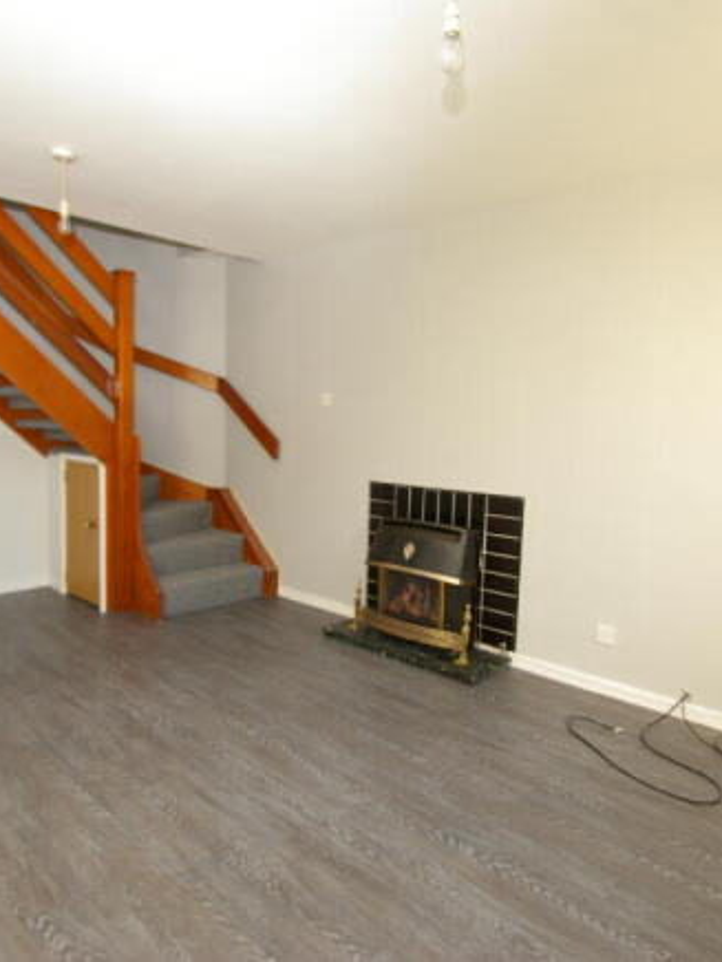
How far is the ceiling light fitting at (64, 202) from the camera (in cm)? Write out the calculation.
Opposite edges: (62, 145), (69, 233)
Actual size ≈ 36.8 cm
Size in pixels = sqrt((69 - 62)^2 + (233 - 145)^2) = 88 px
Focal length ≈ 600 px
Depth = focal length * actual size / size in pixels = 600 * 36.8 / 88 = 250.9 cm
